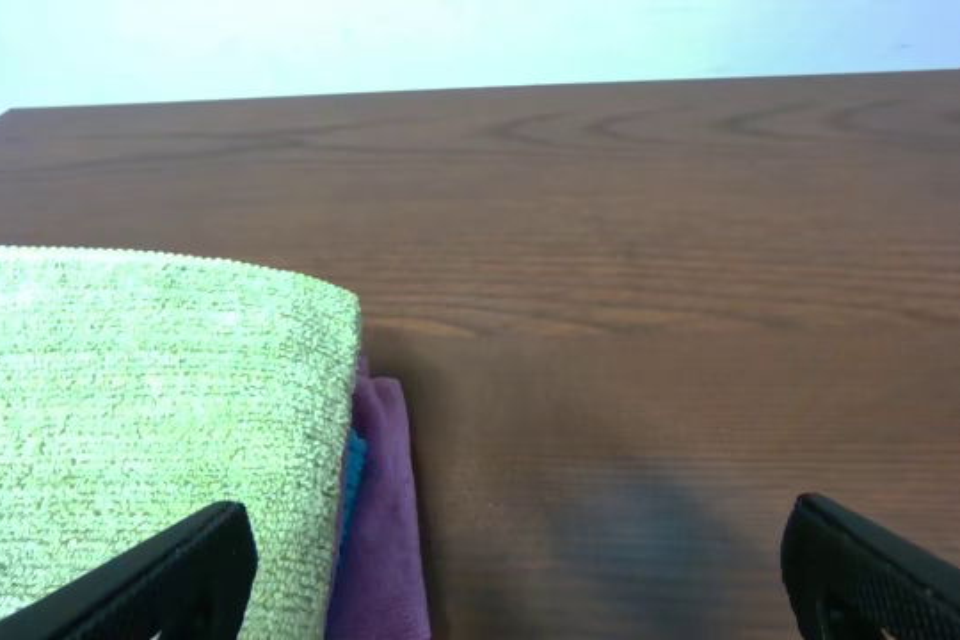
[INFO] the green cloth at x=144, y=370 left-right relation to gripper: Left
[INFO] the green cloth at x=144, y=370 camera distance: 16 cm
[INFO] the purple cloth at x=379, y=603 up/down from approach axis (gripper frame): Down: 10 cm
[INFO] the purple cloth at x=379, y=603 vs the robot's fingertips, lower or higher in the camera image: Lower
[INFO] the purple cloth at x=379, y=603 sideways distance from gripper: Left: 4 cm
